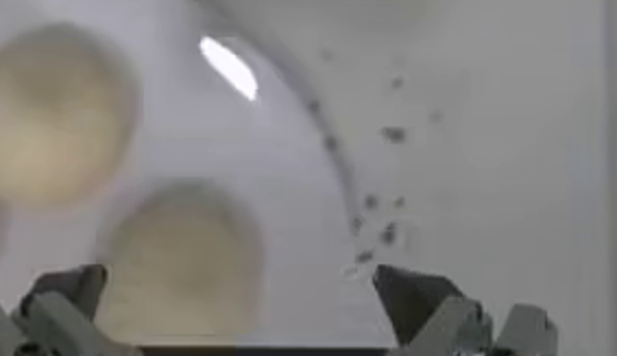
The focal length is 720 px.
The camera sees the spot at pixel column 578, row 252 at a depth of 42.1 cm.
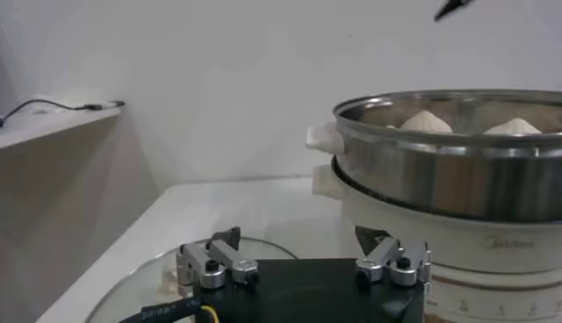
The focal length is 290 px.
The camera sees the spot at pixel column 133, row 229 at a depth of 55.2 cm.
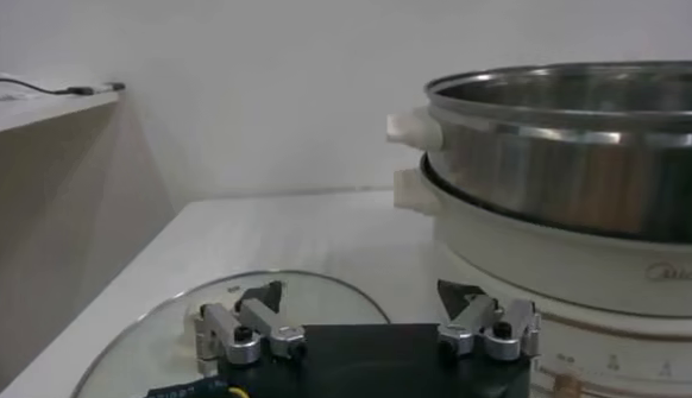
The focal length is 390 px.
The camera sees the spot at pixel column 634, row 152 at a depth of 20.8 cm.
